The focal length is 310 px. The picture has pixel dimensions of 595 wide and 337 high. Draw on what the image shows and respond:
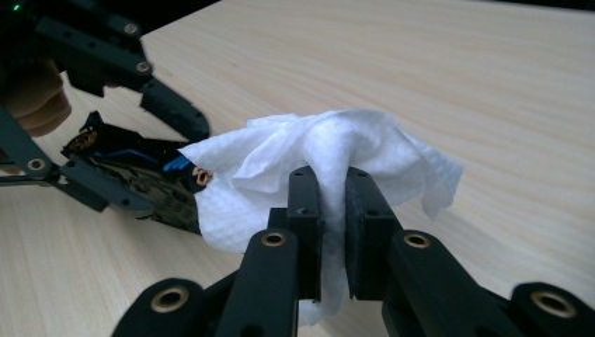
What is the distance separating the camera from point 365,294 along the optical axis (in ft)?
0.247

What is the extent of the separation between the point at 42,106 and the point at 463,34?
35.6 centimetres

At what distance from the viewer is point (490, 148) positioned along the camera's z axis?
199mm

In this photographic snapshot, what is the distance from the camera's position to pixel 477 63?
0.875ft

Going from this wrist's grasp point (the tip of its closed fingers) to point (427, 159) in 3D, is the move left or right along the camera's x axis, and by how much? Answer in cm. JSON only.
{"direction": "right", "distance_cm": 4.1}

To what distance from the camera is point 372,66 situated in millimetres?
293

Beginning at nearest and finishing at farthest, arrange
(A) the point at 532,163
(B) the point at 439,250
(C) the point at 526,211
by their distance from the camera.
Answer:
(B) the point at 439,250 → (C) the point at 526,211 → (A) the point at 532,163

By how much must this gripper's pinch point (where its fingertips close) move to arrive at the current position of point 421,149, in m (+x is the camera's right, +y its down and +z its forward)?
(0.039, -0.014, 0.004)

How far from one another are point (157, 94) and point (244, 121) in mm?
110

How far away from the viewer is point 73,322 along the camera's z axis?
166 millimetres

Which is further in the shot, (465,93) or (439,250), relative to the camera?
(465,93)

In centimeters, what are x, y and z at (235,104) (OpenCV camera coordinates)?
(-5.8, -6.0, 28.8)

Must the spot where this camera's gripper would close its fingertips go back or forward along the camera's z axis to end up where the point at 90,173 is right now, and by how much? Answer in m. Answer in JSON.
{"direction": "forward", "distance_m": 0.026}

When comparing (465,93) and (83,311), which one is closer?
(83,311)

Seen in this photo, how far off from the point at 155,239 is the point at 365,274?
0.540 feet

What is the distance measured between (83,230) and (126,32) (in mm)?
139

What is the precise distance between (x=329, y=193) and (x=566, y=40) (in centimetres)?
31.4

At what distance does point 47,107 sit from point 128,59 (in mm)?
68

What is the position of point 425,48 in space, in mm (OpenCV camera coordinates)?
(127, -118, 299)

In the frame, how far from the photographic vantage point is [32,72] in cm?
15.9

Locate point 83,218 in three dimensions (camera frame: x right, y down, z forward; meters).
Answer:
(-0.154, 0.036, 0.219)

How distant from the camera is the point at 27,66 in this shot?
156 millimetres

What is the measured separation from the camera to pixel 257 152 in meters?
0.106

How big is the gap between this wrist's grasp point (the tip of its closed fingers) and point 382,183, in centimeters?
2.6

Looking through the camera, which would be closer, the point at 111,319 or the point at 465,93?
the point at 111,319

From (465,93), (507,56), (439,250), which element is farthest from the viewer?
(507,56)

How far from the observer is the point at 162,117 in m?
0.167
